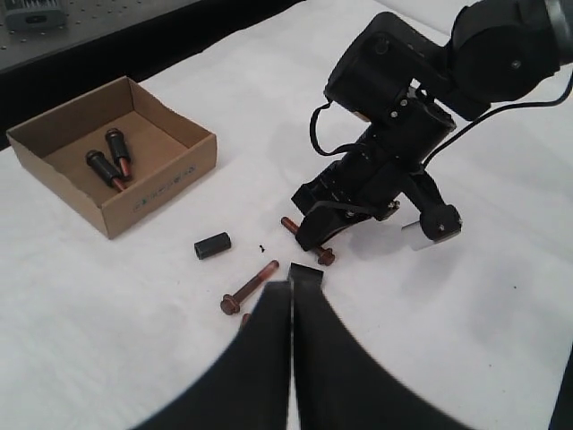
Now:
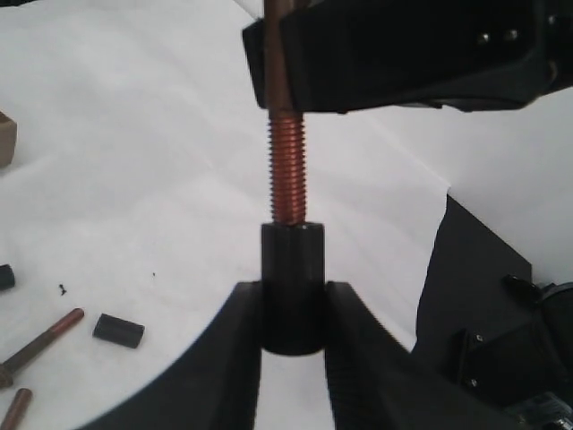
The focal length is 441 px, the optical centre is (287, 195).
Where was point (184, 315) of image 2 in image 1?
[353, 264]
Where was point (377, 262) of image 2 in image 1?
[543, 211]
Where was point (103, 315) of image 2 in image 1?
[292, 264]
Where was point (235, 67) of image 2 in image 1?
hidden
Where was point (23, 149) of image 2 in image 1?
[222, 155]
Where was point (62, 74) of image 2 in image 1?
[238, 96]
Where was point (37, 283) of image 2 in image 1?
[245, 245]
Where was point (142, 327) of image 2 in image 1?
[321, 271]
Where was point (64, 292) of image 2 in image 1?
[263, 250]
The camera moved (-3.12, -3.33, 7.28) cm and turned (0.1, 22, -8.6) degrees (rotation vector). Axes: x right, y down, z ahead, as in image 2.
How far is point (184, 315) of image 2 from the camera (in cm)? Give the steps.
In image 1: (353, 264)
Lens distortion: small
With the camera's turn undone = (353, 264) rotated by (-0.1, -22, 8.6) degrees = (170, 263)
Shift in y = 263 - 315 = -52 px
Pixels from centre = 263 - 195 = 68 px
Depth = (focal length * move down - pixels from centre * move ahead) / shift = (441 * (-3.33) - 68 * 7.28) / (-52) = (-1468.53 - 495.04) / (-52) = -1963.57 / (-52) = 37.8 cm
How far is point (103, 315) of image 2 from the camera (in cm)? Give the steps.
In image 1: (292, 264)
Lens distortion: small
With the camera's turn undone = (292, 264) rotated by (-0.1, -22, 8.6) degrees = (103, 257)
Shift in y = 257 - 315 = -58 px
Pixels from centre = 257 - 195 = 62 px
Depth = (focal length * move down - pixels from centre * move ahead) / shift = (441 * (-3.33) - 62 * 7.28) / (-58) = (-1468.53 - 451.36) / (-58) = -1919.89 / (-58) = 33.1 cm
